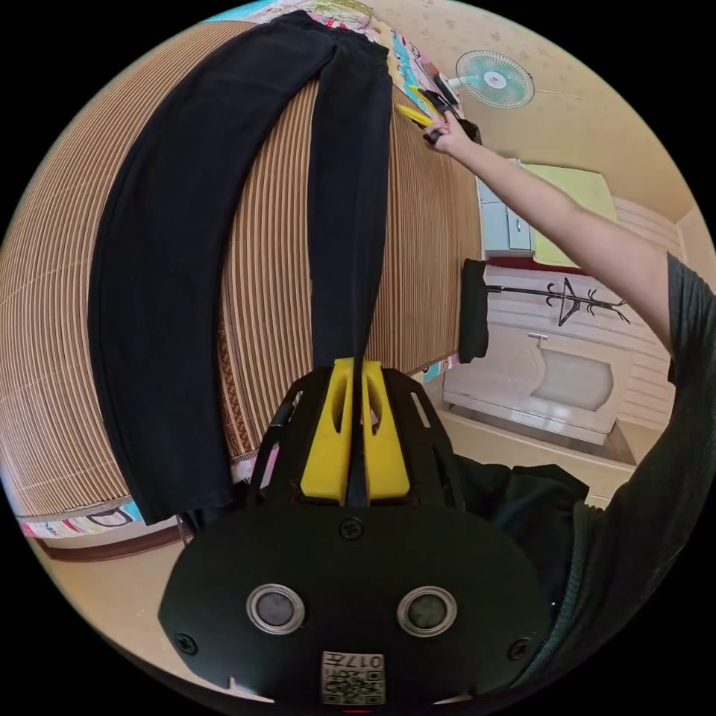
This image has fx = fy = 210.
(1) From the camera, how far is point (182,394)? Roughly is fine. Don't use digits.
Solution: One hundred seventy-four millimetres
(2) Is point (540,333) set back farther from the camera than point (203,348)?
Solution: Yes
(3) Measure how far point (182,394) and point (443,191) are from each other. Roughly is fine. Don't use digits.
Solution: Seven hundred seventy-nine millimetres
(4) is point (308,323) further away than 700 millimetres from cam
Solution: No
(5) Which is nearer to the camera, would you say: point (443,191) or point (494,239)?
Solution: Point (443,191)
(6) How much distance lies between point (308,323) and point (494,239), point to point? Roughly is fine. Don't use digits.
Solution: Two thousand seventy-five millimetres
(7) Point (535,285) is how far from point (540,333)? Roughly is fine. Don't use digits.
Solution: Five hundred thirty millimetres
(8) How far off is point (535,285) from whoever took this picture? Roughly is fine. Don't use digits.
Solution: One thousand six hundred seventy millimetres
